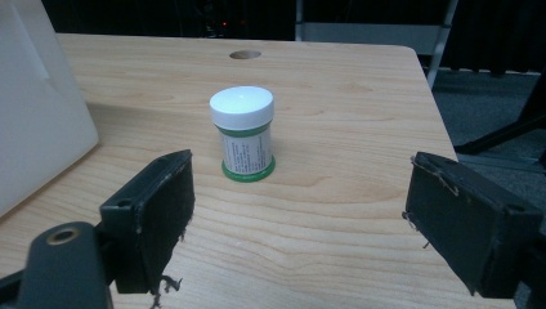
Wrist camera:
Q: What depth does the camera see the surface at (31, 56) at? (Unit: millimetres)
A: 172 mm
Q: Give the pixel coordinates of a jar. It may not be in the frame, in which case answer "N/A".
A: (242, 131)
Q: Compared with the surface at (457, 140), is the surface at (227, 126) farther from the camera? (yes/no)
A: no
